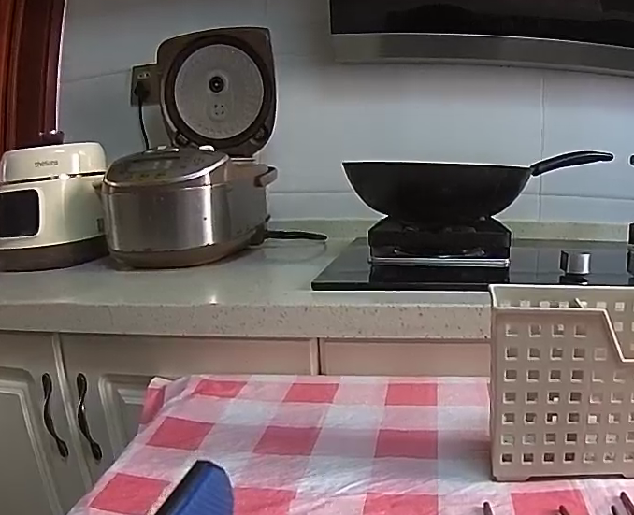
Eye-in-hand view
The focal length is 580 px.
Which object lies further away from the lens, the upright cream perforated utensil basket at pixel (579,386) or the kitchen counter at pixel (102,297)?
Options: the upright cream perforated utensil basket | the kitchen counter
the kitchen counter
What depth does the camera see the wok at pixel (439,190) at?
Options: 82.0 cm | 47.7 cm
82.0 cm
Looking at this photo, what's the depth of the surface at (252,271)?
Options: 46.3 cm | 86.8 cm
86.8 cm
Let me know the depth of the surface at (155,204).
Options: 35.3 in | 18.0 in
35.3 in
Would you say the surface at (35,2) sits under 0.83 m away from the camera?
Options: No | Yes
No
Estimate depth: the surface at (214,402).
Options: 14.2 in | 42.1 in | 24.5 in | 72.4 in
24.5 in
